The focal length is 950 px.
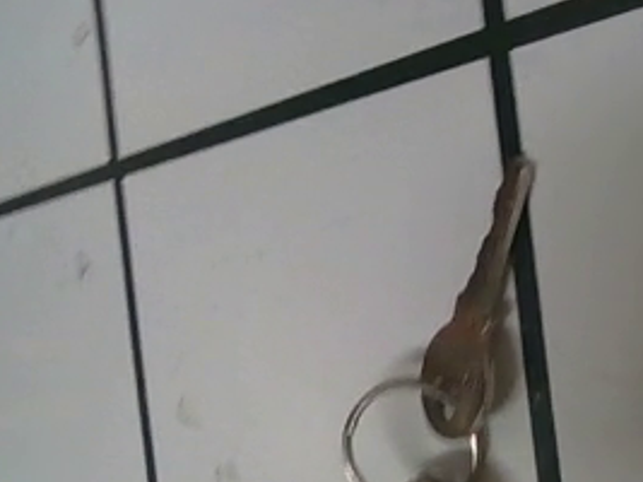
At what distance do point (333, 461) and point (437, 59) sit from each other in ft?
0.218

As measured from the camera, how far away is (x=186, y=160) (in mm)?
183

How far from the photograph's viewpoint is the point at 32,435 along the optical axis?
23.7cm

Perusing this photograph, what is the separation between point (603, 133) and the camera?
0.378ft

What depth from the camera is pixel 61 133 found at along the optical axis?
21.8 centimetres

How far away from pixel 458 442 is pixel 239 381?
5.2cm

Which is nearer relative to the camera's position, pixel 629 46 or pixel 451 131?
pixel 629 46

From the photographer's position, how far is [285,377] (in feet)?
0.536

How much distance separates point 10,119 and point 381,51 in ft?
0.407

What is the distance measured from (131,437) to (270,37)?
90 mm

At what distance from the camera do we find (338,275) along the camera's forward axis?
0.152 m

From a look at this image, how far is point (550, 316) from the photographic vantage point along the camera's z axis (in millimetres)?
122

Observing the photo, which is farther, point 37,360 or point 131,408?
point 37,360

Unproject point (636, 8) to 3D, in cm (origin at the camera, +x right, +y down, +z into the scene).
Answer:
(3.8, -2.8, 11.1)

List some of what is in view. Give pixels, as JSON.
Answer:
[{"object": "ring", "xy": [347, 449]}]

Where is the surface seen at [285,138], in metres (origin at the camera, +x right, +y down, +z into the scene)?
(-0.006, -0.017, 0.161)

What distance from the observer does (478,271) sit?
12.8 cm

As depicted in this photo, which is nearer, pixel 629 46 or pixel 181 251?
pixel 629 46
